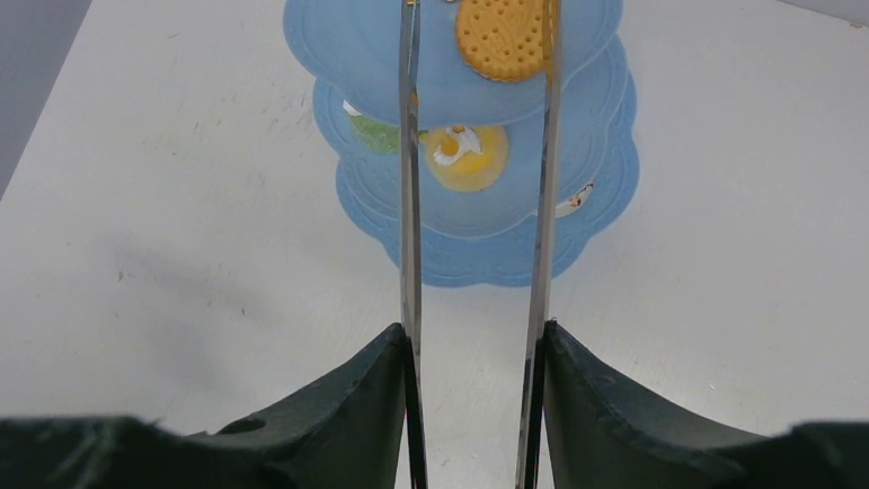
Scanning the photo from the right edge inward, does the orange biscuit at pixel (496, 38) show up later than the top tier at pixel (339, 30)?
no
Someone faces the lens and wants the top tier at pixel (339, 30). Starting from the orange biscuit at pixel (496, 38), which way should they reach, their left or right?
right
